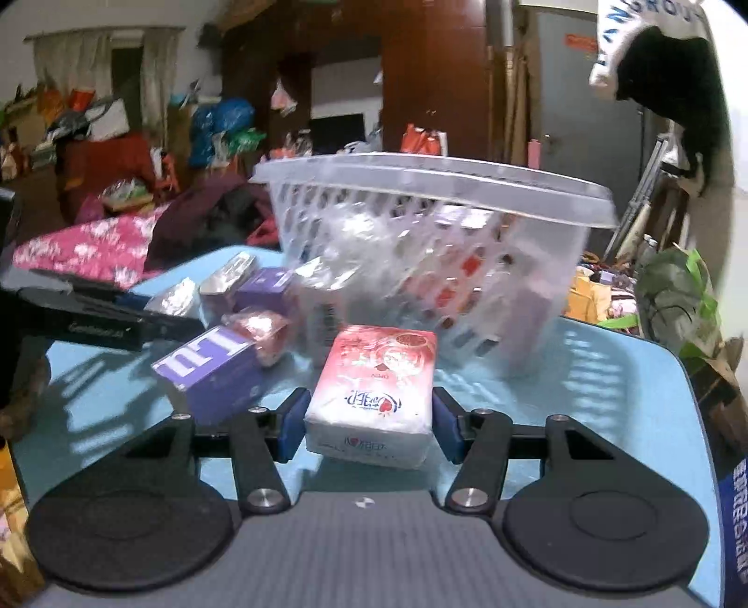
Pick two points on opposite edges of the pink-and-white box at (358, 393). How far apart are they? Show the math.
Real size ≈ 4.4 cm
Edge pixels: (315, 389), (431, 401)
Size in pixels = sqrt((431 - 315)^2 + (401 - 389)^2) = 117 px
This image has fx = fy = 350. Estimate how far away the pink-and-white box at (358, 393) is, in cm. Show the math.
Depth = focal length * real size / size in pixels = 350 * 4.4 / 117 = 13.2 cm
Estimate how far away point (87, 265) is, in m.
1.037
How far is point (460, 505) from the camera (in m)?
0.055
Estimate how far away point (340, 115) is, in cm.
285.7
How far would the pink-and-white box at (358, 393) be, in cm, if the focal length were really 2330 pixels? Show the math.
Depth = focal length * real size / size in pixels = 2330 * 4.4 / 117 = 87.6 cm
